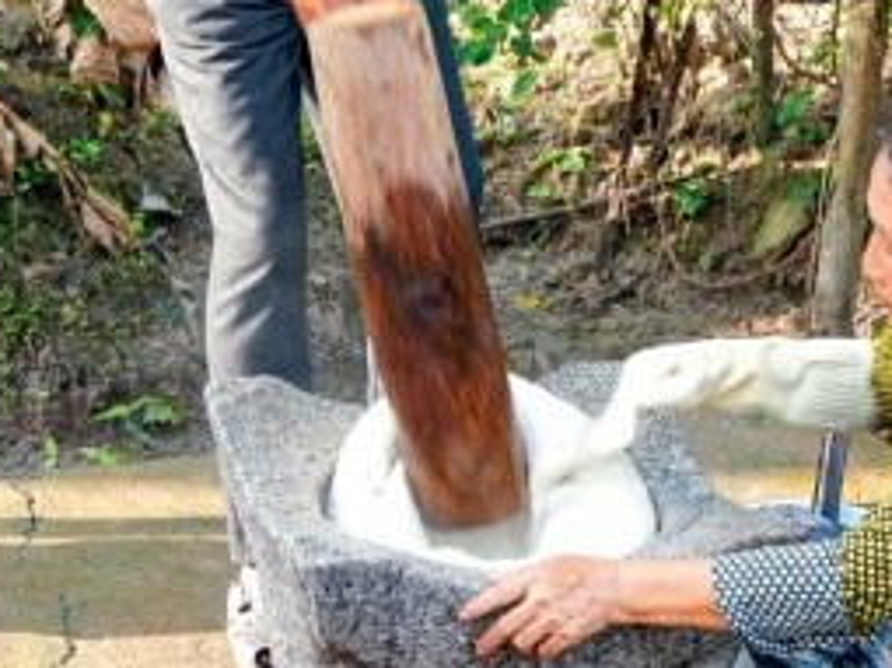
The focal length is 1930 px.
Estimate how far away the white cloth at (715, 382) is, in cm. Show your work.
Endpoints: (594, 422), (875, 397)
True size ≈ 36.9 cm
Size in the image = √((875 − 594)² + (422 − 397)²) = 282 px
Distance = focal length × true size / size in the image = 1930 × 36.9 / 282 = 252.5 cm
